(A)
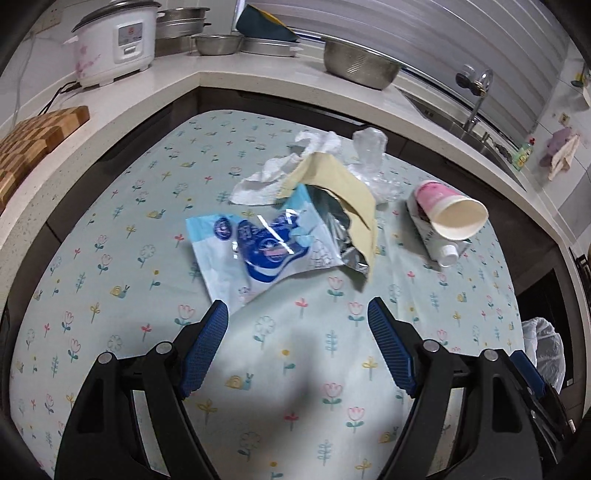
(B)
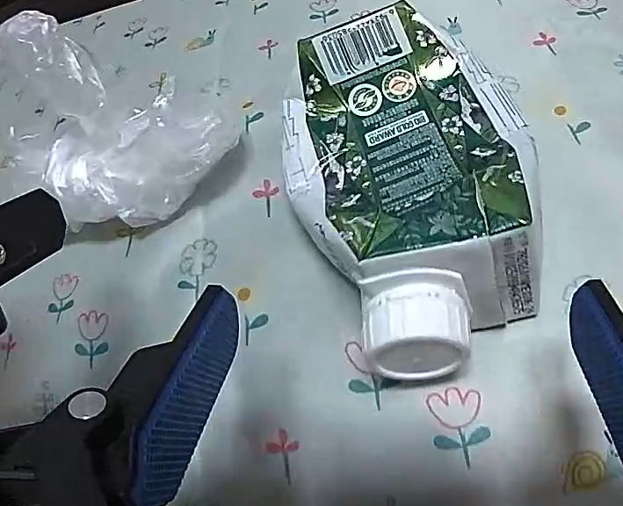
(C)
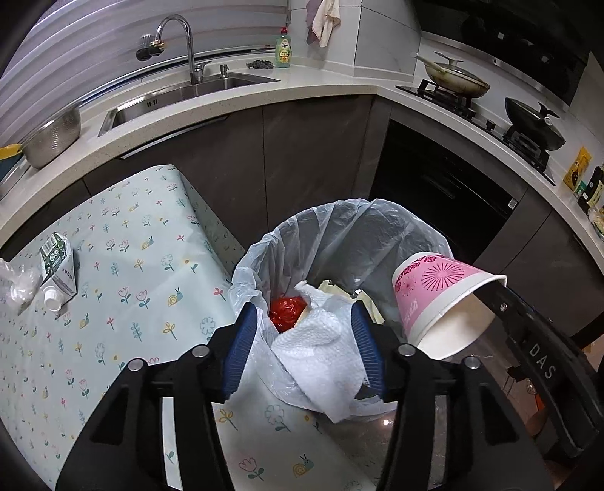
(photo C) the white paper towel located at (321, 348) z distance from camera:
0.167 m
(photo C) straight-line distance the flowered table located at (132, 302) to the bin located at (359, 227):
0.307 m
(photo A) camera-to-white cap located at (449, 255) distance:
0.225 m
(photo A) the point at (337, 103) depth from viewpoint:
0.413 m
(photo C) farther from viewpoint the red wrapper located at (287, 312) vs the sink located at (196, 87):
the sink
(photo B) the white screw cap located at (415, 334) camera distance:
0.128 m
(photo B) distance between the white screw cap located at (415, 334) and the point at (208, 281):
0.095 m
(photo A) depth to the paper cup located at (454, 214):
0.214 m
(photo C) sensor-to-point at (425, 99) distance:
0.698 m
